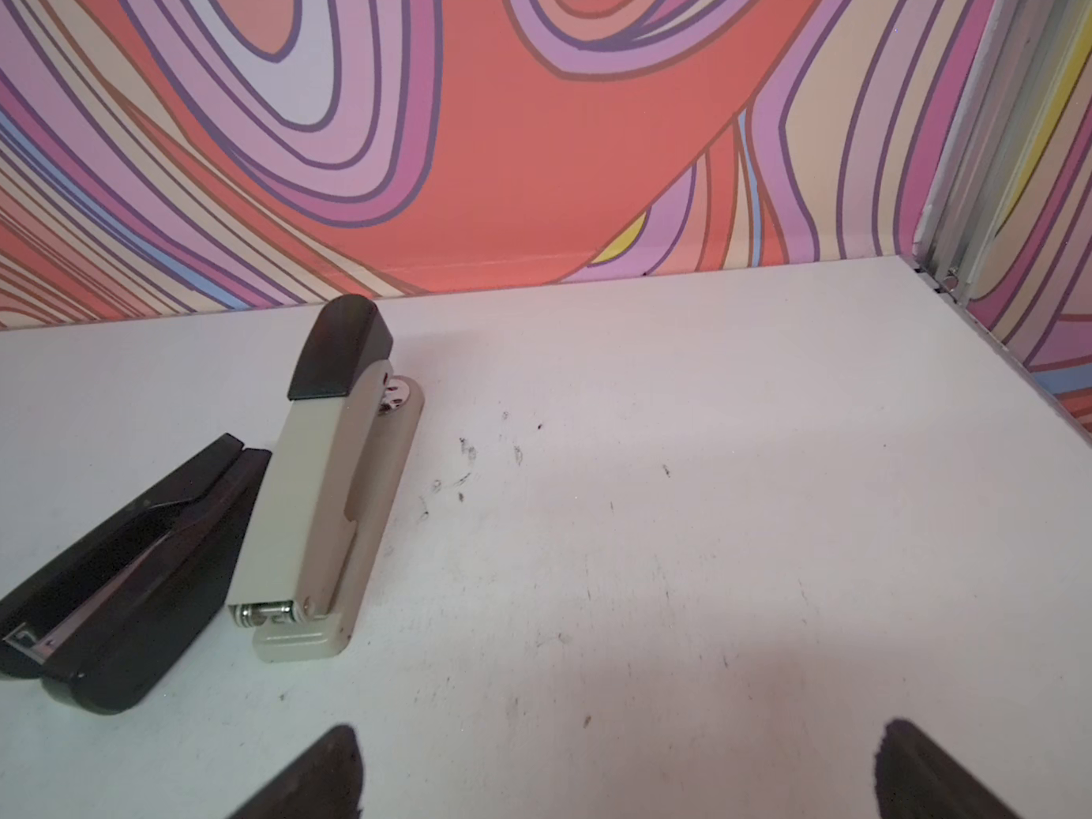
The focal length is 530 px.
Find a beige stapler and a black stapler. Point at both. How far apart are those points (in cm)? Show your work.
Beige stapler: at (320, 514), depth ≈ 20.2 cm
Black stapler: at (105, 616), depth ≈ 18.3 cm
Gap across the image ≈ 7.1 cm
Depth gap = 20.2 - 18.3 = 1.9 cm
Total distance = sqrt(gap across the image^2 + depth gap^2) = sqrt(7.1^2 + 1.9^2) = 7.3 cm
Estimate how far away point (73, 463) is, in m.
0.282
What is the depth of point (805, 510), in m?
0.242
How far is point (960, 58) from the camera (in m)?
0.357
